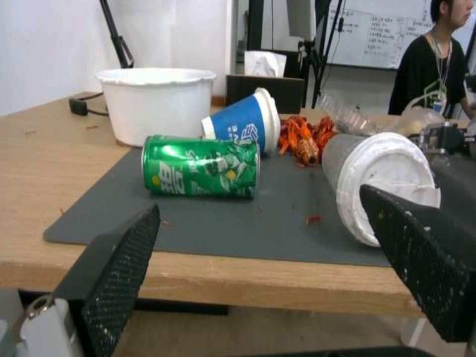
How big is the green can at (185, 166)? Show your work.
Physical size ≈ 14.1 cm
Opposite edges: (141, 163), (259, 172)
Size in pixels = √((259 - 141)² + (172 - 163)²) = 118 px
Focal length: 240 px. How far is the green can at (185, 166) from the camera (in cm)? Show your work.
Distance = focal length · physical size / size in pixels = 240 · 14.1 / 118 = 28.7 cm
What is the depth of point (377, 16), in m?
2.248
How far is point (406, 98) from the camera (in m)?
1.732
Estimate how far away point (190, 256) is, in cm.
22.7
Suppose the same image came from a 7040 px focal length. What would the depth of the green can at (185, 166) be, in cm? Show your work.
Distance = focal length · physical size / size in pixels = 7040 · 14.1 / 118 = 841.2 cm
